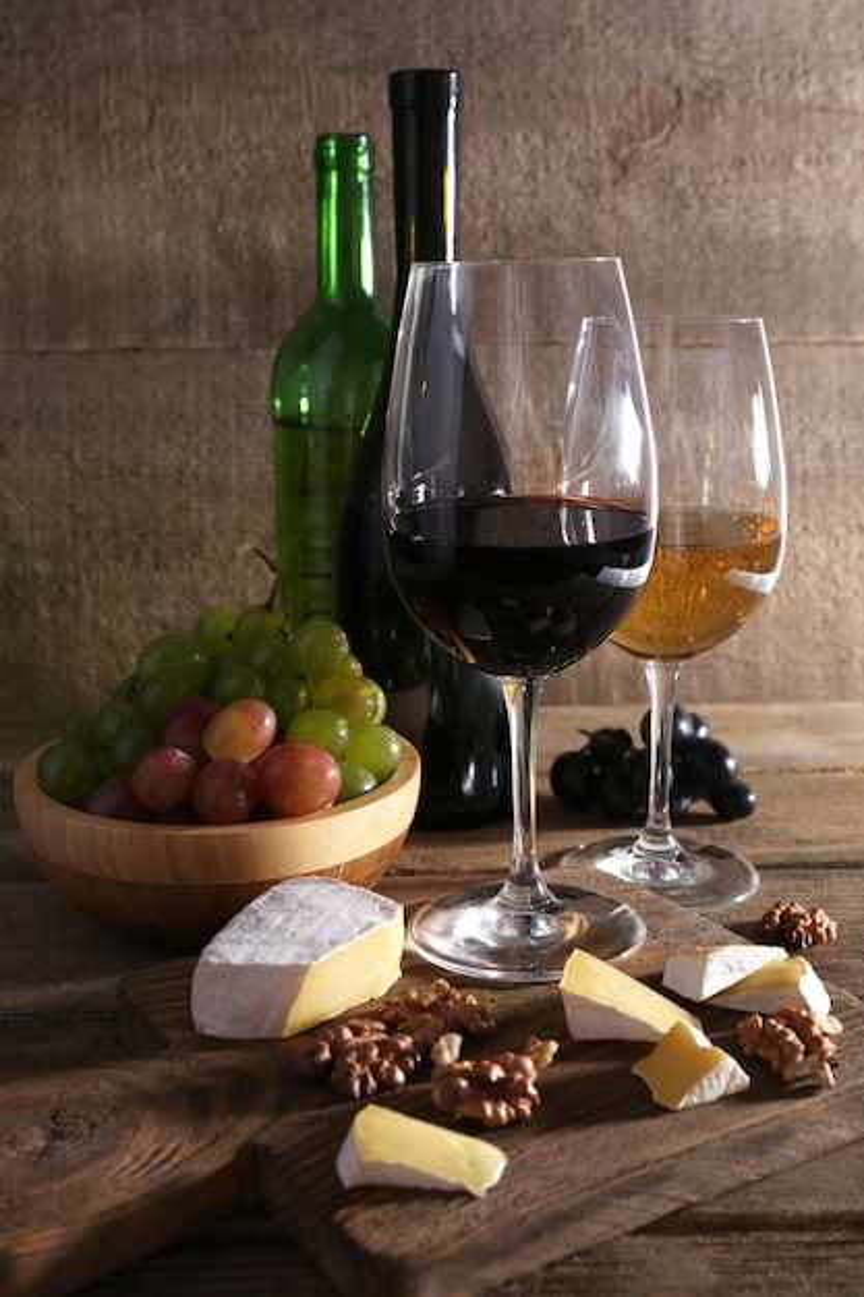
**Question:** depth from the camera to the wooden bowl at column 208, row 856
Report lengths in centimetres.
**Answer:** 86.2

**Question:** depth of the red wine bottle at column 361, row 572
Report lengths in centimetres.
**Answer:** 105.1

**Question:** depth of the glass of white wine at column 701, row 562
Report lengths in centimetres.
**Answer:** 93.0

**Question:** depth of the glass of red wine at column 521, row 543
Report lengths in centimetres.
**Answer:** 83.5

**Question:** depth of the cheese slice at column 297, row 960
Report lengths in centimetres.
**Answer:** 78.6

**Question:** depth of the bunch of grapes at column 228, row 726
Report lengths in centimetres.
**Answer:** 89.4

